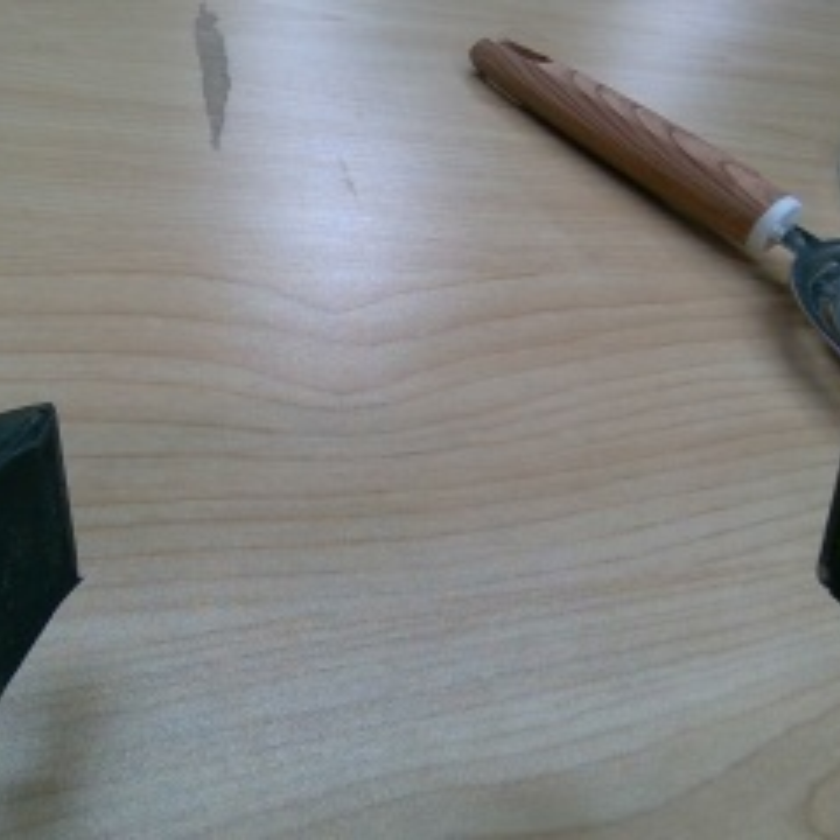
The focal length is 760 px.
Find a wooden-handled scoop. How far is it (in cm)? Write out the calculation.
Pixel: (715, 190)
Endpoints: (614, 166), (649, 109)
Size in the image = sqrt((649 - 614)**2 + (166 - 109)**2) = 67 px
Physical size ~ 2.0 cm
Distance from the camera = focal length * physical size / size in the image = 760 * 2.0 / 67 = 22.7 cm
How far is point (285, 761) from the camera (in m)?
0.108
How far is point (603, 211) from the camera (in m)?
0.223
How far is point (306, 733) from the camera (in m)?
0.111
